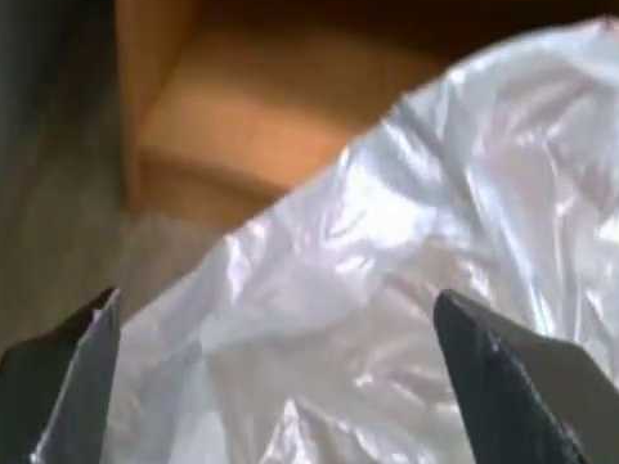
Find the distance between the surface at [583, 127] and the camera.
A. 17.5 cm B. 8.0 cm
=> A. 17.5 cm
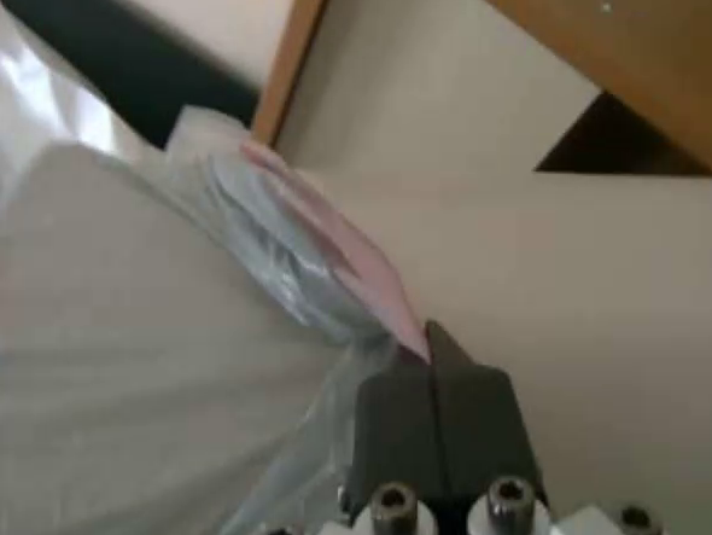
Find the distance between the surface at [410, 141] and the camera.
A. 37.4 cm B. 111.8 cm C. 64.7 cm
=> A. 37.4 cm
